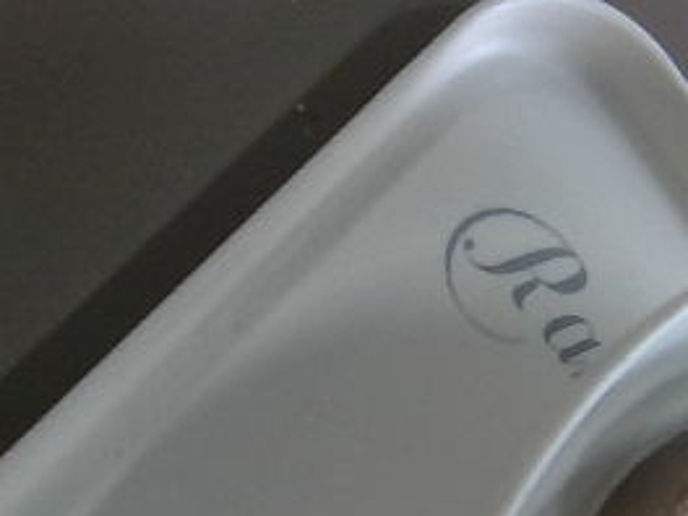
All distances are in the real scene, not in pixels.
As the crow flies, the spot at column 639, row 84 to the spot at column 405, row 449 is 8.7 centimeters.
The distance from the camera to the spot at column 673, row 384 is 18.9 centimeters.
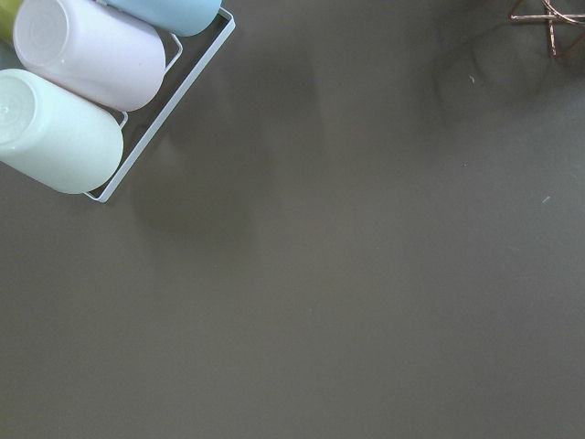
As the crow flies, the spot at column 360, row 76 to the spot at column 463, row 280 is 22.3 centimeters.
The distance from the camera to the spot at column 422, row 126 is 41.8 centimeters.
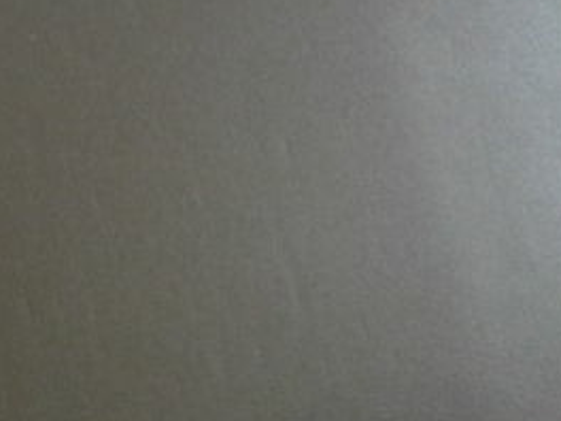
As the crow flies, the spot at column 353, row 20 to the spot at column 472, row 147 is 4.8 centimeters.
The distance from the camera to the spot at column 185, row 143 is 22.7 centimeters.
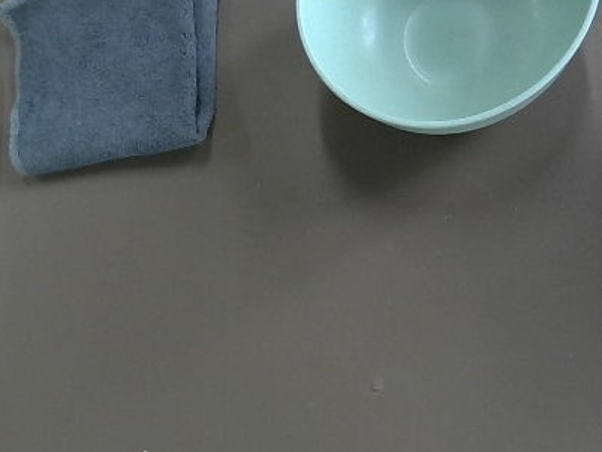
As the crow flies, the spot at column 303, row 187 to the spot at column 545, row 436 is 17.1 centimeters.
The distance from the camera to the spot at column 545, row 436 is 30.3 centimeters.
